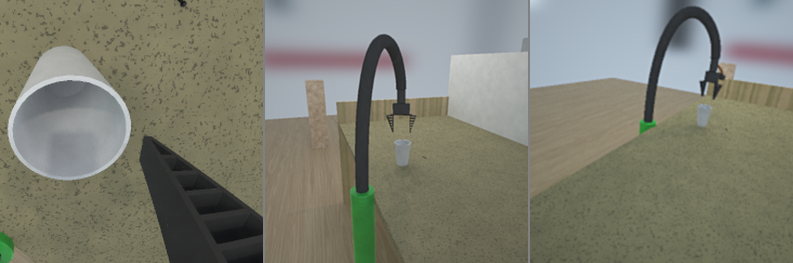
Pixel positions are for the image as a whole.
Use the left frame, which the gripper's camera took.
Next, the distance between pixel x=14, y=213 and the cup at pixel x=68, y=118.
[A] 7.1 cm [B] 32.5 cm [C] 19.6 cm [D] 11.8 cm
[C] 19.6 cm

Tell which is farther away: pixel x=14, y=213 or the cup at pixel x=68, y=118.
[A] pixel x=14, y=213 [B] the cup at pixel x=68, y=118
[A] pixel x=14, y=213

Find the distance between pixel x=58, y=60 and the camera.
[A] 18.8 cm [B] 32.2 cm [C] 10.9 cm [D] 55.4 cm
[A] 18.8 cm

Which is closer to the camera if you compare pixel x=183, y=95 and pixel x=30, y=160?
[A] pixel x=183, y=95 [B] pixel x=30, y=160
[B] pixel x=30, y=160

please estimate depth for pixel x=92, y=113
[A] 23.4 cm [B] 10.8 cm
[A] 23.4 cm

